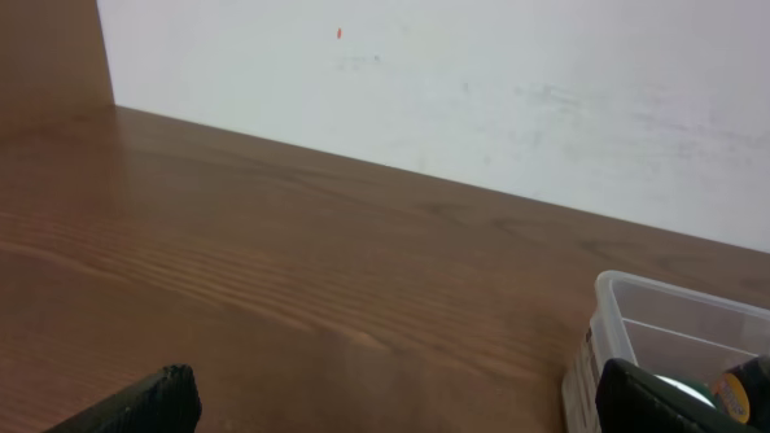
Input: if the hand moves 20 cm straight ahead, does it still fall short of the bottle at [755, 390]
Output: no
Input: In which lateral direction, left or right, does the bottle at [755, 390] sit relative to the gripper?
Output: right
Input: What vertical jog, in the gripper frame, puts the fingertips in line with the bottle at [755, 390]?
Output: down: 11.2 cm
